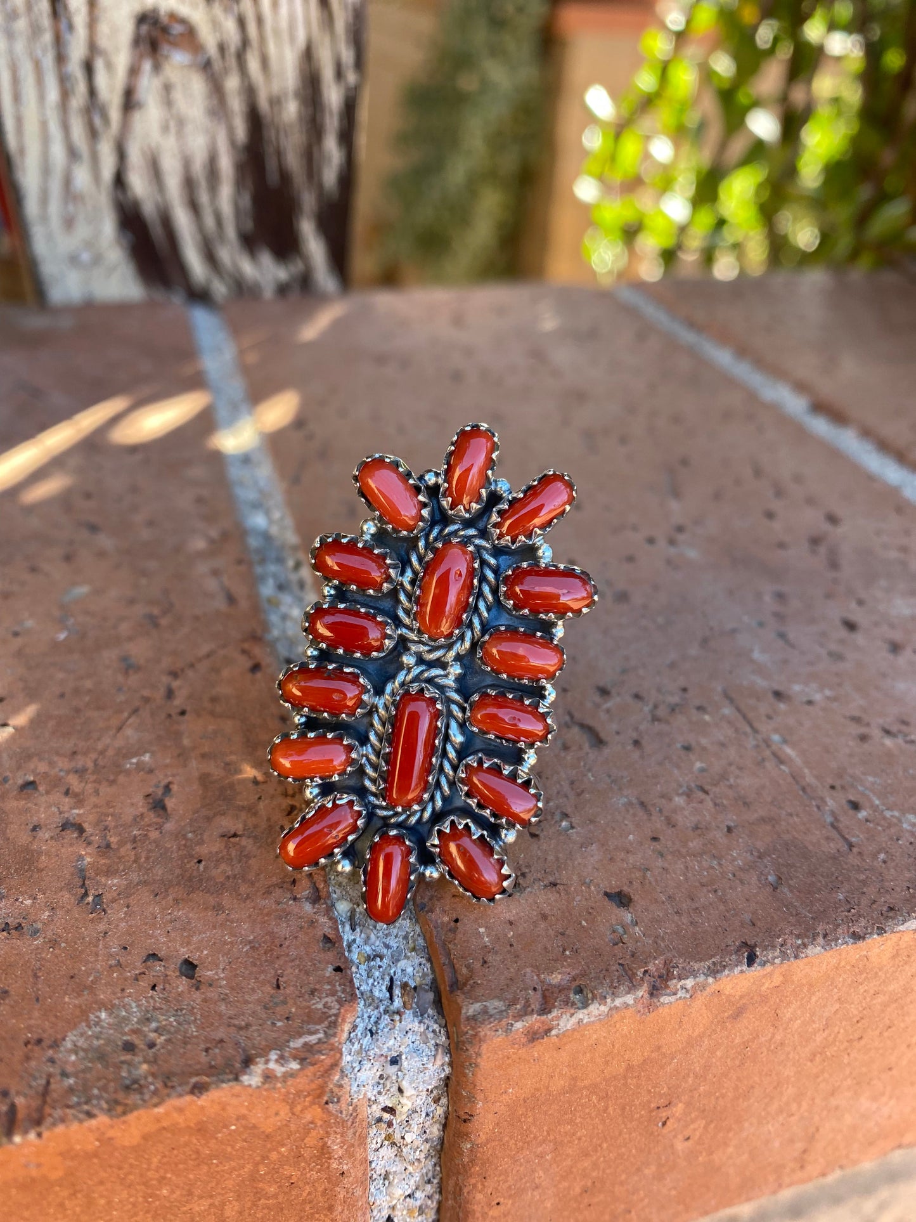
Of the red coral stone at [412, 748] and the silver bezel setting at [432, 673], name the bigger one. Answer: silver bezel setting
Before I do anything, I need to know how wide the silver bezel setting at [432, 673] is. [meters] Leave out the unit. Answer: 0.027
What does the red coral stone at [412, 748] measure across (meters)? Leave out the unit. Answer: 0.004
